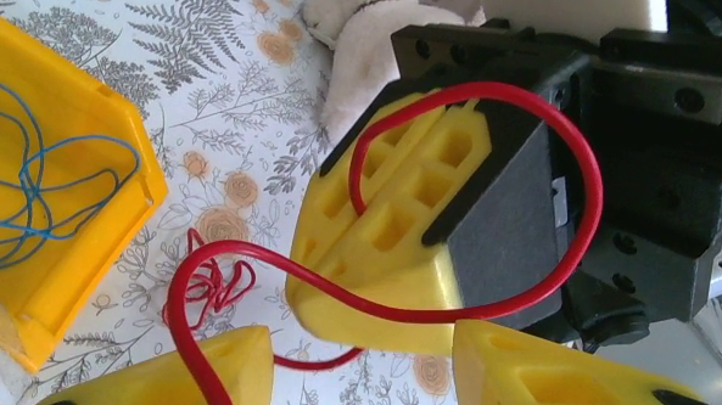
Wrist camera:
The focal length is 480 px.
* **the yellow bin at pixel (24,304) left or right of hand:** Left.
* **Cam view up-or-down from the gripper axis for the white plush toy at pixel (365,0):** Up.
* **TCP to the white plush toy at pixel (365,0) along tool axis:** 424 mm.
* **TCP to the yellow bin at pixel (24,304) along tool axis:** 92 mm.
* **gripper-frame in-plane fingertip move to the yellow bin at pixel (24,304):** 148 mm to the left / 73 mm down.
